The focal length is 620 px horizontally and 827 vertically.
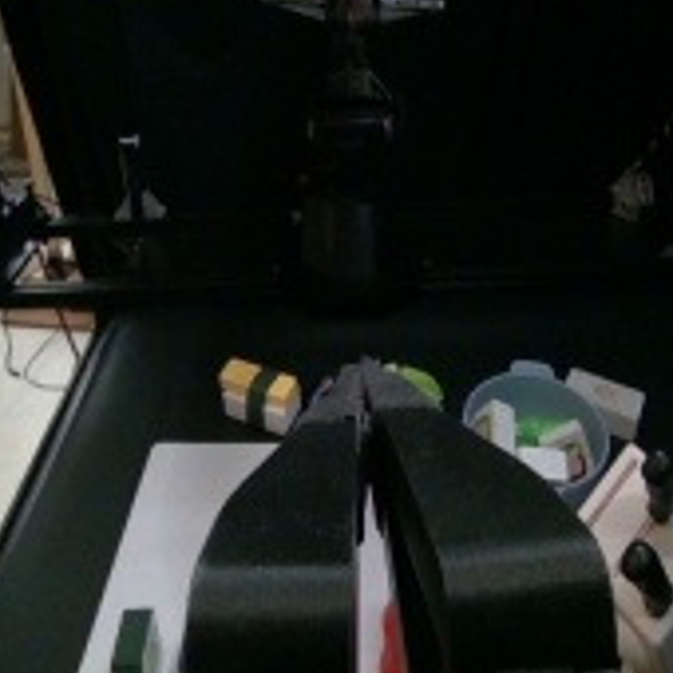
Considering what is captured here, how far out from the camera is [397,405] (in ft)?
0.385

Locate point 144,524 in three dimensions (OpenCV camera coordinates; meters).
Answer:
(-0.169, 0.124, 0.548)

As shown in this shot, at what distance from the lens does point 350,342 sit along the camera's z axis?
0.753 meters

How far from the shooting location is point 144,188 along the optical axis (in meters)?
0.860

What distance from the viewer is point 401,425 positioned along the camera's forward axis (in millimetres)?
109

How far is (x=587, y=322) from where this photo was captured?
2.505 ft

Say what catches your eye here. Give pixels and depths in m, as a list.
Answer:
- board (168, 528): 0.545 m

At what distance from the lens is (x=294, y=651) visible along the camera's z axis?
0.232 ft

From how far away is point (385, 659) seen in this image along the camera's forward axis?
43.3 cm

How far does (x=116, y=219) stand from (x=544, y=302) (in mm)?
574

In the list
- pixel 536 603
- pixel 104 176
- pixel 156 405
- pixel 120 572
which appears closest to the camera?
pixel 536 603

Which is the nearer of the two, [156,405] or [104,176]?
[156,405]

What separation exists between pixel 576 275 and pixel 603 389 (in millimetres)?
223

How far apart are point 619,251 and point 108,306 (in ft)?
2.262

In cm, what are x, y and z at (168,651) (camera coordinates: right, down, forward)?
(-12.3, 17.2, 45.3)

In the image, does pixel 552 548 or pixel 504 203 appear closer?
pixel 552 548

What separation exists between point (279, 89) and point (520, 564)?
2.591 ft

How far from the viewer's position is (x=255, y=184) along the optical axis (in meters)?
0.865
